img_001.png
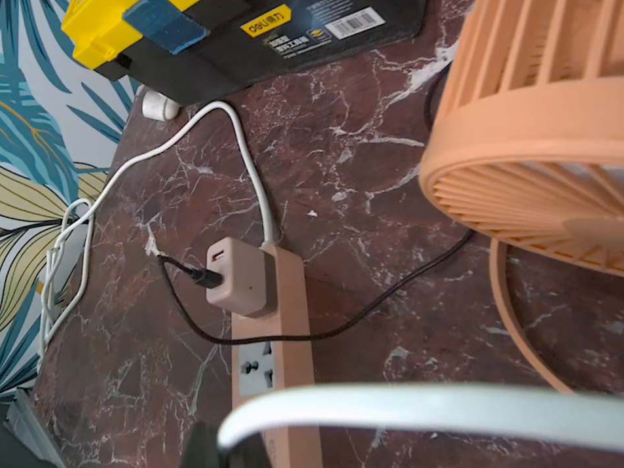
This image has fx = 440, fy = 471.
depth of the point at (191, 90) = 0.492 m
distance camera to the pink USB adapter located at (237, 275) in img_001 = 0.287 m
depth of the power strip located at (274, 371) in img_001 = 0.299 m
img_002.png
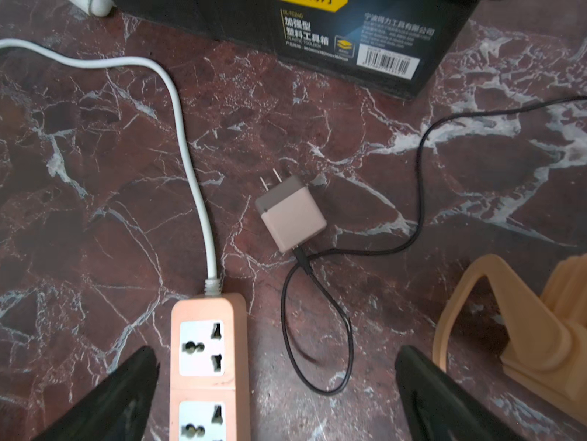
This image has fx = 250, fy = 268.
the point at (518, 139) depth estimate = 0.205 m
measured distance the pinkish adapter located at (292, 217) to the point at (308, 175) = 0.047 m
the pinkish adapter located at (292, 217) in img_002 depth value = 0.189 m
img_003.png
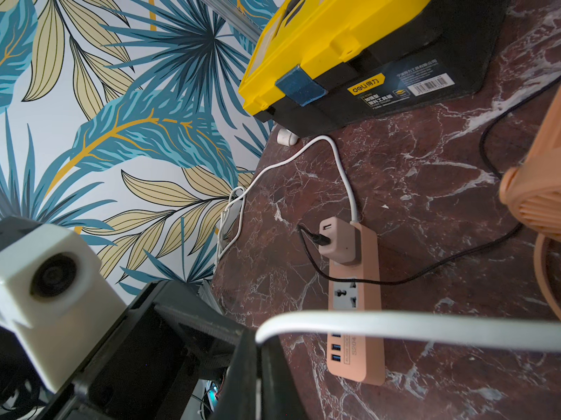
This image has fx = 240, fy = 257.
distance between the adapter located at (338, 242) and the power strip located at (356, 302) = 0.066 m
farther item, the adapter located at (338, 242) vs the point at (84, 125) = The point at (84, 125)
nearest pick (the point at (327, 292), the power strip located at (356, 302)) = The power strip located at (356, 302)
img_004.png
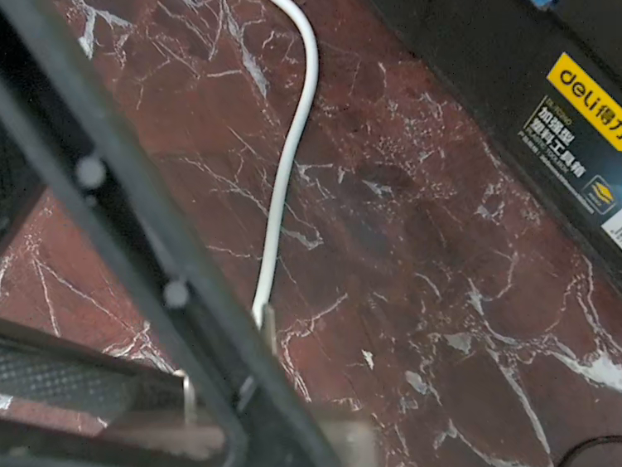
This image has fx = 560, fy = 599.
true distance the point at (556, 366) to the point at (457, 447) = 0.068 m
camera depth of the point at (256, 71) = 0.360 m
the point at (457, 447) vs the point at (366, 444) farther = The point at (457, 447)
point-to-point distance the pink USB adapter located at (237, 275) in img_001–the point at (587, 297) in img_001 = 0.180 m
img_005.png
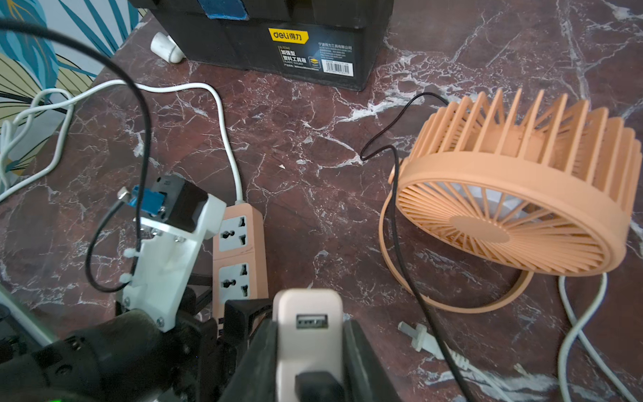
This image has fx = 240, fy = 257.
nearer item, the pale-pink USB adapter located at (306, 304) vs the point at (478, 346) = The pale-pink USB adapter located at (306, 304)
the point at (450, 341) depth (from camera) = 0.227 m
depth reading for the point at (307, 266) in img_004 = 0.309 m
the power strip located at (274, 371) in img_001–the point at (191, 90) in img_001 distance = 0.330 m
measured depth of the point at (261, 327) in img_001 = 0.316 m
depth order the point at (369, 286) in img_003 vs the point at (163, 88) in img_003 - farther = The point at (163, 88) in img_003
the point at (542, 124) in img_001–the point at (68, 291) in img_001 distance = 0.685 m
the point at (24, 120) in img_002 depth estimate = 0.264 m
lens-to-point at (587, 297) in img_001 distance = 0.236 m
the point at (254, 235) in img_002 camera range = 0.215 m
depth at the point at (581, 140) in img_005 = 0.135 m
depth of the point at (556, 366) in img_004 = 0.303 m
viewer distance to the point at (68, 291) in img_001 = 0.637 m
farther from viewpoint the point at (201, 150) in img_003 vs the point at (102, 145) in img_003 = The point at (201, 150) in img_003
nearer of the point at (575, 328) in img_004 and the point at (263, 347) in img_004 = The point at (263, 347) in img_004
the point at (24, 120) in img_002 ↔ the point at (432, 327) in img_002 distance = 0.457 m
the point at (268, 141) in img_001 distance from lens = 0.426 m
